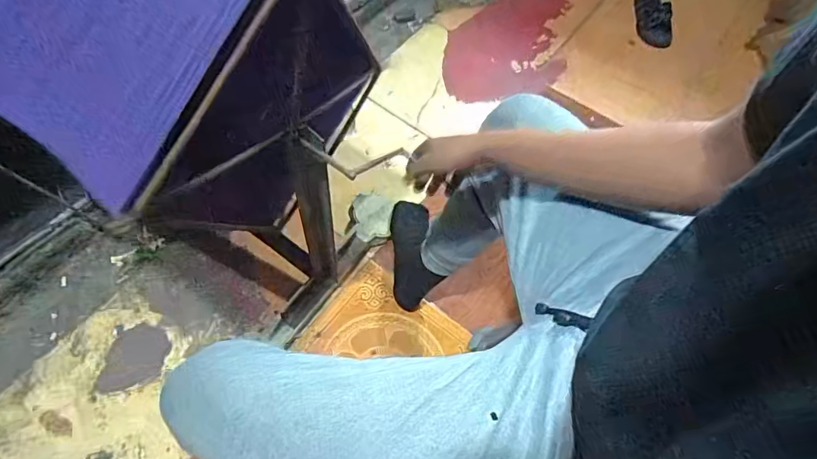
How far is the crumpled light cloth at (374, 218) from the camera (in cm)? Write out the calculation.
Edge pixels: (371, 192), (371, 243)
Actual size ≈ 12.6 cm
Apparent size = 243 − 192 = 51 px
Focal length ≈ 450 px
Depth = focal length × actual size ÷ apparent size = 450 × 12.6 ÷ 51 = 111.2 cm
